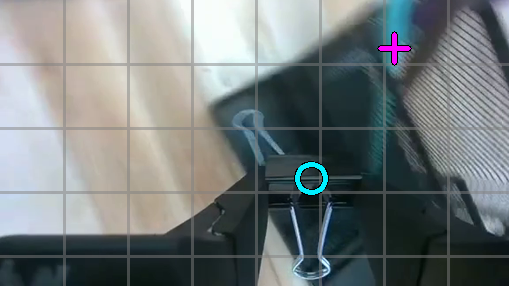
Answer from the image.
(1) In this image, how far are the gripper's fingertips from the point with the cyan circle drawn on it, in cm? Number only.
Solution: 1.2
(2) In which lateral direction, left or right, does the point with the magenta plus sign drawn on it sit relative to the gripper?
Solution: right
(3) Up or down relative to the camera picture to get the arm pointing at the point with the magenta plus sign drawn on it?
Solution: up
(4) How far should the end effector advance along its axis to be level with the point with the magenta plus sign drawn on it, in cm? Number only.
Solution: 1.7
